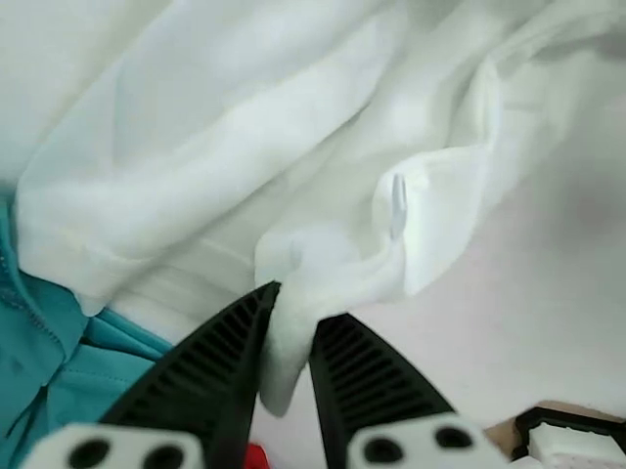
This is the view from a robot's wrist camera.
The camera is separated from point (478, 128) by 6.2 in.
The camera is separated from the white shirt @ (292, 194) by 6.8 in.
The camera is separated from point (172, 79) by 6.0 in.
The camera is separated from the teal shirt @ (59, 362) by 7.0 in.
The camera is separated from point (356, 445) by 2.9 in.
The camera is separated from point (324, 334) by 4.5 in.
